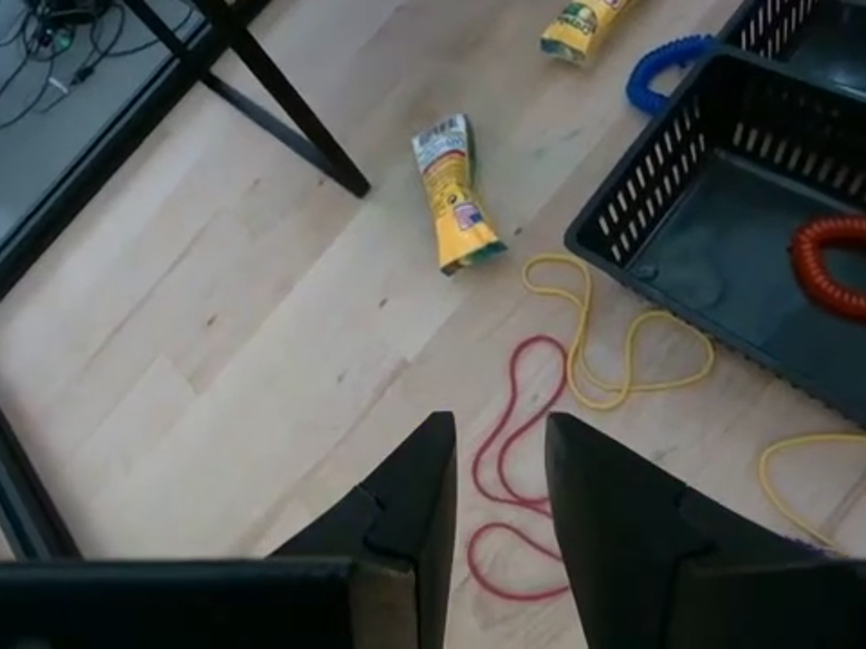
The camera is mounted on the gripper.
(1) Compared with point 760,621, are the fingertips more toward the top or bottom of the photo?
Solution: top
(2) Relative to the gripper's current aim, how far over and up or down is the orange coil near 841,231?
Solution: right by 16.1 cm and up by 1.0 cm
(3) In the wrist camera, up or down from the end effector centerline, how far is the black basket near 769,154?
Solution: up by 4.0 cm
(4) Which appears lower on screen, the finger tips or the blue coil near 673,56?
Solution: the finger tips
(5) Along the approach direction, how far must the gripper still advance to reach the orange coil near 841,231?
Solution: about 15.4 cm
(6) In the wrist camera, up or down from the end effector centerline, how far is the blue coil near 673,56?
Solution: up by 8.8 cm
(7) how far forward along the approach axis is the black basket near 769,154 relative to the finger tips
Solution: about 18.7 cm
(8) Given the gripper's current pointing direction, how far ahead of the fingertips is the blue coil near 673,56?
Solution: about 24.9 cm
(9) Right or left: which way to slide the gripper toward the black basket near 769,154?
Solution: right
